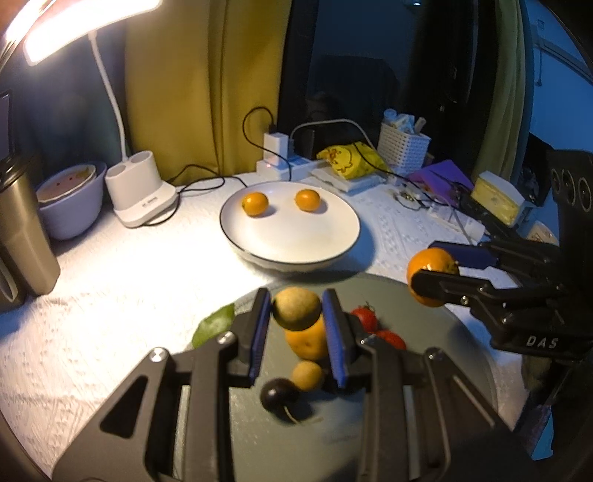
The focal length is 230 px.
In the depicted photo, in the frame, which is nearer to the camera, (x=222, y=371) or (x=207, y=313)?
(x=222, y=371)

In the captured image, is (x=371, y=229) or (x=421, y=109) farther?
(x=421, y=109)

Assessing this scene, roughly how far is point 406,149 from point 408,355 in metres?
0.489

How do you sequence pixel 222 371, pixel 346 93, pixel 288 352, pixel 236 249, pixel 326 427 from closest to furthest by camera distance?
pixel 222 371 < pixel 326 427 < pixel 288 352 < pixel 236 249 < pixel 346 93

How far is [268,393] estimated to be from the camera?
0.126 m

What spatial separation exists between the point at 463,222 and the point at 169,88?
1.773 ft

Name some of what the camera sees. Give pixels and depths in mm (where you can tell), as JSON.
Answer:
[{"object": "small tan round fruit", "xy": [296, 308], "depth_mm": 113}, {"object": "steel tumbler", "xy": [18, 230]}, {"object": "white basket", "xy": [401, 147], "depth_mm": 438}, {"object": "orange fruit", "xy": [307, 342], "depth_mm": 150}, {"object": "green leaf", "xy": [213, 326], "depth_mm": 181}, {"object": "lilac bowl", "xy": [70, 207]}]

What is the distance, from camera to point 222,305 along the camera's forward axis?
0.203m

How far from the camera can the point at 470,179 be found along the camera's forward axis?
29.46 inches

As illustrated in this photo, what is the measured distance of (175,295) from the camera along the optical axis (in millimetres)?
202

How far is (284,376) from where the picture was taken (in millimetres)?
156

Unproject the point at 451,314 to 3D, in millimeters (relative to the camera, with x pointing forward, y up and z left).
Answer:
(208, -88, -183)

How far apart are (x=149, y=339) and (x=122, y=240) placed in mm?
164

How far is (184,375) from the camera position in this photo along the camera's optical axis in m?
0.064

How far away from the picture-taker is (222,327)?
18.2 centimetres

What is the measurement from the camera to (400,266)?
0.269m

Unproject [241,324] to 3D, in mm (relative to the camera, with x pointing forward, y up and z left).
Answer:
(91, -37, 23)

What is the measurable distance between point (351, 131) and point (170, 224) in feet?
1.348
